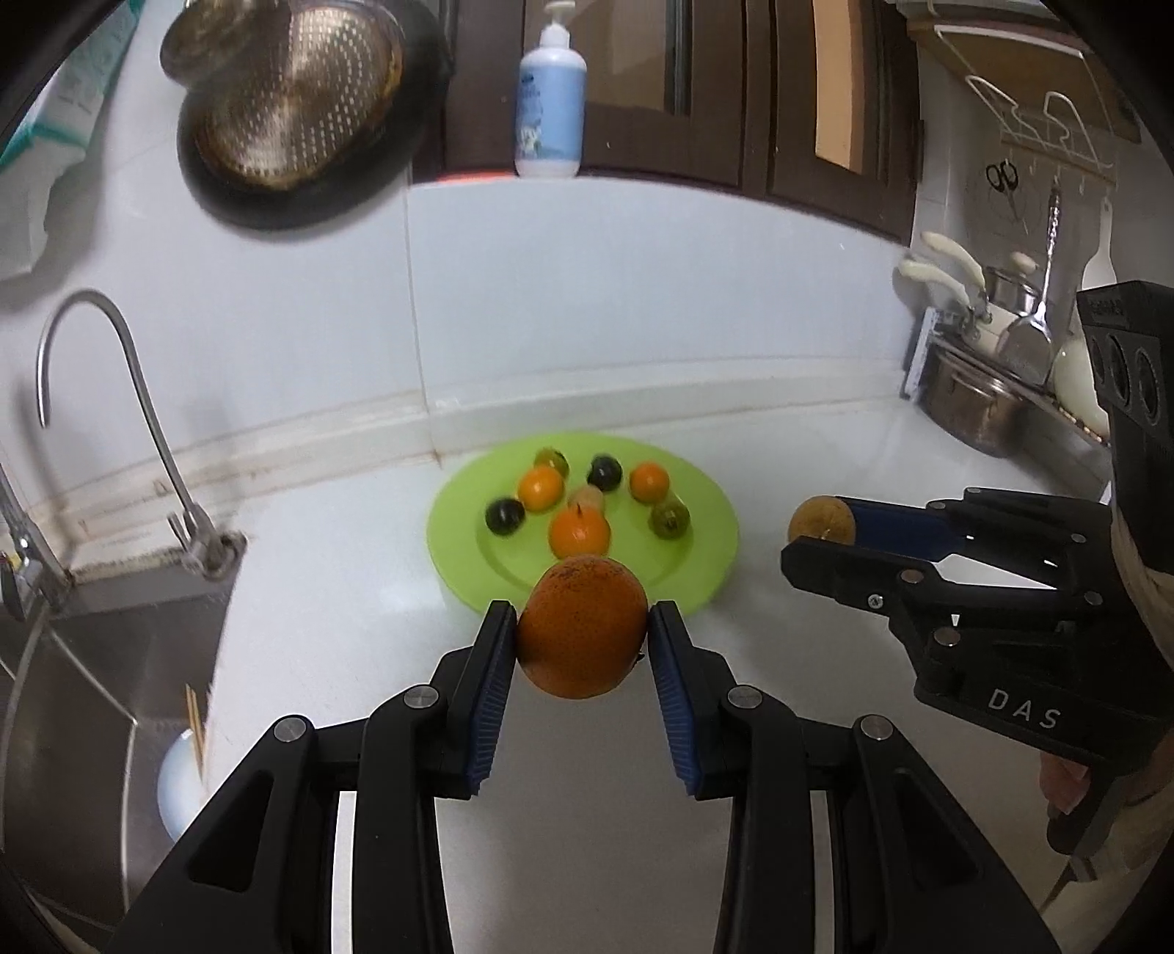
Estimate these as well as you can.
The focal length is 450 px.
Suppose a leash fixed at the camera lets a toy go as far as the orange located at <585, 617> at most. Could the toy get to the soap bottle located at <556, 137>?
no
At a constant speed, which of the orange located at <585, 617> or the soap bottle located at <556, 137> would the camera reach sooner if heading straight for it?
the orange
